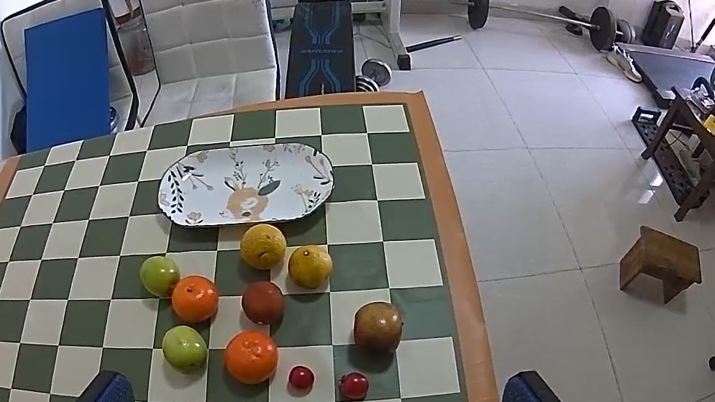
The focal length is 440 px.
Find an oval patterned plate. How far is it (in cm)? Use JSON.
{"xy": [283, 183], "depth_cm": 68.9}
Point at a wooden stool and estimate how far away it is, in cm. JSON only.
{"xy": [658, 254], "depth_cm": 116.5}
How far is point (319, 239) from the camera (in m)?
0.638
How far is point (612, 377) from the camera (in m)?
1.159
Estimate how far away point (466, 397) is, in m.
0.501
